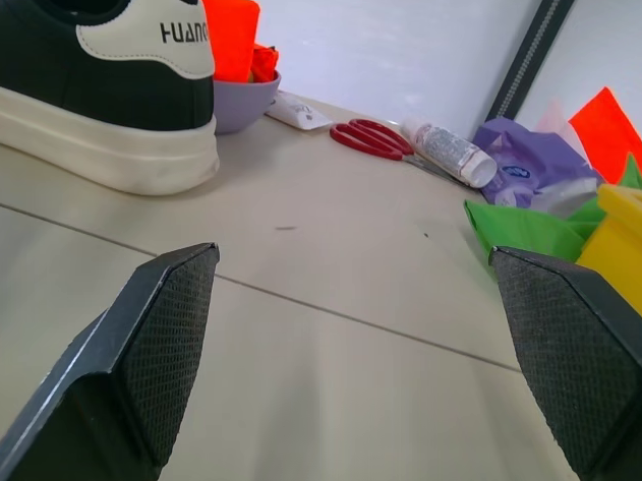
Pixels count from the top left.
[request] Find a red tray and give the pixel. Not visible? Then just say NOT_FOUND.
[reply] NOT_FOUND
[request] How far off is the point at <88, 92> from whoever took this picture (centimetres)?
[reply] 21.7
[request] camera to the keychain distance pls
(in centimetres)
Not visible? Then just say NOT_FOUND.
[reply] NOT_FOUND
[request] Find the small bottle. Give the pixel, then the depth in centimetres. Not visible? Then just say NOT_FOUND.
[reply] <447, 149>, 44.3 cm
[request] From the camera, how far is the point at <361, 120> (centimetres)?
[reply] 52.0
